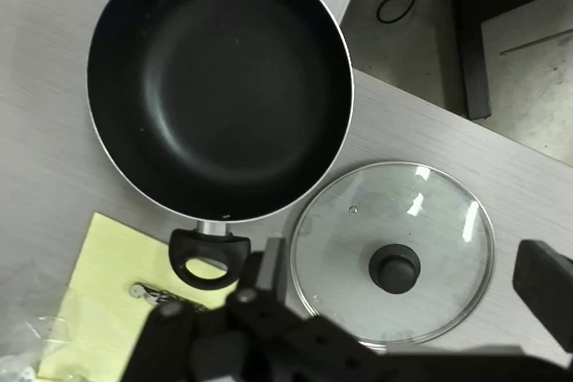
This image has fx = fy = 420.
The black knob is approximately 5.7 centimetres in width.
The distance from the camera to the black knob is 46.0 centimetres.
